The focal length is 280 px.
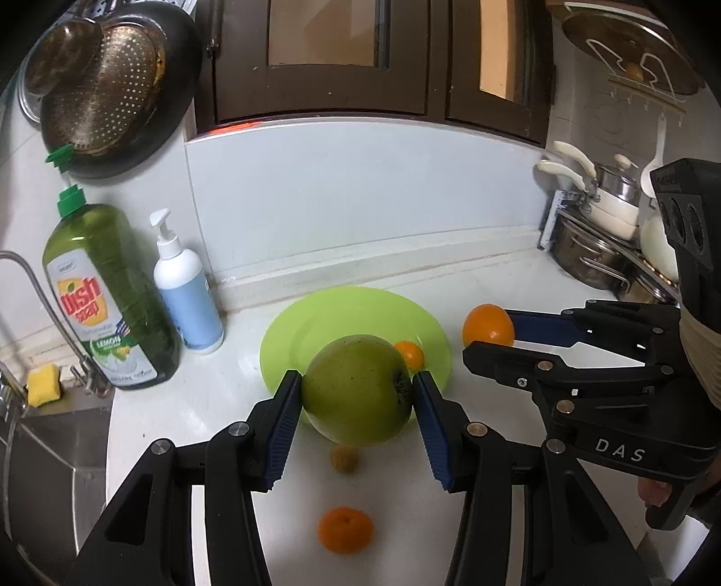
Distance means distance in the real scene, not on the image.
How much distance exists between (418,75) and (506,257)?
1.364ft

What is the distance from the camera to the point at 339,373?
0.10 meters

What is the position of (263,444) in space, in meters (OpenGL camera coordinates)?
(-0.028, -0.041, -0.071)

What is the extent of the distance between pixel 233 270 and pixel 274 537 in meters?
0.34

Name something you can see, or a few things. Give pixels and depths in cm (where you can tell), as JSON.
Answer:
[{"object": "lime-green plate", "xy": [316, 316], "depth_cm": 36.5}, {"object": "small brown fruit", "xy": [345, 459], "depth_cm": 21.0}, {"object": "white-and-blue pump bottle", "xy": [187, 293], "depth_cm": 25.9}, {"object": "large green apple", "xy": [356, 390], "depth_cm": 9.5}, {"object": "green dish soap bottle", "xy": [108, 293]}, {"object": "white tabletop", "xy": [496, 289], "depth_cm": 44.7}]

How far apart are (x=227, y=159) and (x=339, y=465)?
1.144 feet

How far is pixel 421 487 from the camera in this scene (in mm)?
206

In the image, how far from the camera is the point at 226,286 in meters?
0.36

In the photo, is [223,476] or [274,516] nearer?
[223,476]

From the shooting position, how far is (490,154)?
0.40 metres

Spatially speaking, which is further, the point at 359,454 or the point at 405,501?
the point at 359,454

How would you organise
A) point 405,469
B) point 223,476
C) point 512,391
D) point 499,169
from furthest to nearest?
point 499,169, point 512,391, point 405,469, point 223,476

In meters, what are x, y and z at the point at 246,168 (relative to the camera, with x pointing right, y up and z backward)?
(-0.136, 0.169, -0.290)

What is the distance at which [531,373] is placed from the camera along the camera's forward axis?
0.328 feet

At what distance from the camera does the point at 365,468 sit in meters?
0.22

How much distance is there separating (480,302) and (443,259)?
11.7cm

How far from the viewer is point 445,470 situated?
2.66 inches

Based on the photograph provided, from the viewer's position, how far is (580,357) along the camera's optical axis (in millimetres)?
318
